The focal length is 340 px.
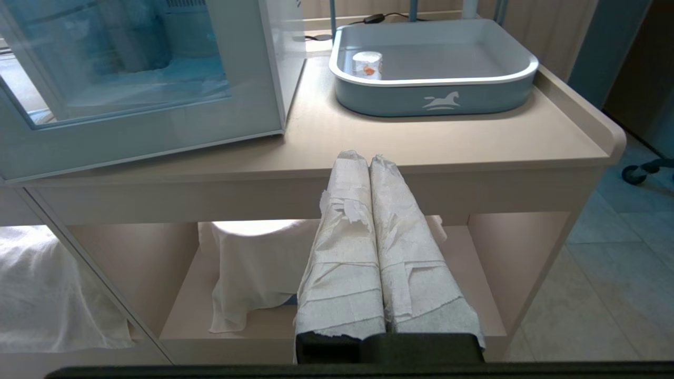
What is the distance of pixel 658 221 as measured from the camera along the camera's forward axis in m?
1.476

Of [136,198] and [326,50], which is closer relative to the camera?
[136,198]

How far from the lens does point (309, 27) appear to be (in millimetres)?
910

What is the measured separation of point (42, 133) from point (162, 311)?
1.763 ft

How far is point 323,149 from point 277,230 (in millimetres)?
289

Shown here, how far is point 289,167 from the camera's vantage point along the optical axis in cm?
46.3

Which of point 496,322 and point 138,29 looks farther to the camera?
point 496,322

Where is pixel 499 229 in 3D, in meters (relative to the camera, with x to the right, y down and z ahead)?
(0.372, 0.088, 0.788)

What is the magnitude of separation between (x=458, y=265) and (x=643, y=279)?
0.926 metres

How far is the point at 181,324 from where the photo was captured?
2.734 feet

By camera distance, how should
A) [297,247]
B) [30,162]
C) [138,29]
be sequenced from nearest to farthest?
[30,162] → [138,29] → [297,247]

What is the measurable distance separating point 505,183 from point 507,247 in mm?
340

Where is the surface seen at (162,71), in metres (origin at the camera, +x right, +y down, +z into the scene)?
(-0.316, -0.215, 0.618)

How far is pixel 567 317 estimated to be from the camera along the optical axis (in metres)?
1.198

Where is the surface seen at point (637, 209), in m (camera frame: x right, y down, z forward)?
(1.344, 0.082, 1.530)

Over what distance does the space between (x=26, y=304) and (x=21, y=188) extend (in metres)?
0.506

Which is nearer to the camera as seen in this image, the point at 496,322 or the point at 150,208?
the point at 150,208

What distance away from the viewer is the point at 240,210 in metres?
0.515

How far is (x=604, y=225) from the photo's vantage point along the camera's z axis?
1475 millimetres

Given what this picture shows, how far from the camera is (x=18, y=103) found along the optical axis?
42.0 cm

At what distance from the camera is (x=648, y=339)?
1.144 meters

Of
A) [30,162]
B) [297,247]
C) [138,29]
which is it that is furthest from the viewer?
[297,247]

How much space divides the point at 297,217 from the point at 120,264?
428 millimetres
